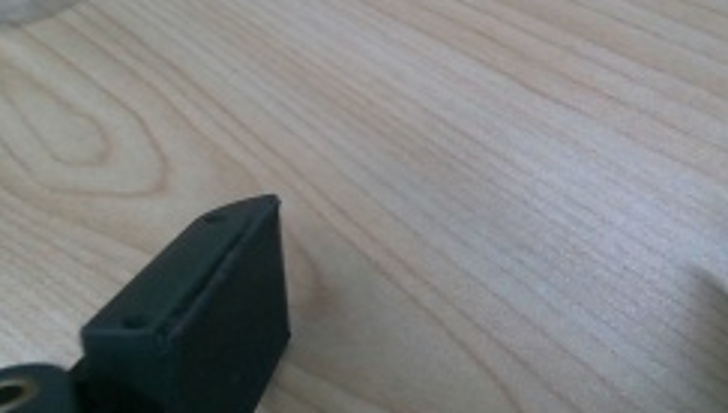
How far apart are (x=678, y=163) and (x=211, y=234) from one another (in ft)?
0.269

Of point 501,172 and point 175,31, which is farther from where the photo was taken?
point 175,31

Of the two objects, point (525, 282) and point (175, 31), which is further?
point (175, 31)

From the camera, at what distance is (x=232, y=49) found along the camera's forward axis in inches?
5.41

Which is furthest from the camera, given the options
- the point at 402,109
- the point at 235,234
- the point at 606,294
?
the point at 402,109

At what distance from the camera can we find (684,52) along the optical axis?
0.402 feet

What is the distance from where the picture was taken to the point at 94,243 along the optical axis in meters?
0.121

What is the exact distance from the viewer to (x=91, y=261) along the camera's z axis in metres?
0.119

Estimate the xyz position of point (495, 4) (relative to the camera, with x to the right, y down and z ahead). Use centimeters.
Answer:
(2.8, -4.3, 13.4)

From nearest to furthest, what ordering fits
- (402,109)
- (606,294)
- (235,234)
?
(235,234) → (606,294) → (402,109)

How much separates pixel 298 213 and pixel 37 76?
2.52 inches

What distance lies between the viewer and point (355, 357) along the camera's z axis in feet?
0.345

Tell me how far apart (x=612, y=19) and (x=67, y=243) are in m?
0.112

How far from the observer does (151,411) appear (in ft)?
0.212

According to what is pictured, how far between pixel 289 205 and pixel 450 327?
37mm

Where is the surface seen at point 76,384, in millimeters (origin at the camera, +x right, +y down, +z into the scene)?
(-27, 17, 66)

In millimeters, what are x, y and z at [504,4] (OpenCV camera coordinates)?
(30, -43, 134)

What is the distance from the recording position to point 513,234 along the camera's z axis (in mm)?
111

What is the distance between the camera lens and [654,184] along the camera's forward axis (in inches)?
4.37

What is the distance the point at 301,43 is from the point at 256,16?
0.013 metres

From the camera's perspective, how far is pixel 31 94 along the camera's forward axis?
0.138 m

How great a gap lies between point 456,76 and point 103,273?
0.238ft

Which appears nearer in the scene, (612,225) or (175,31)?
(612,225)
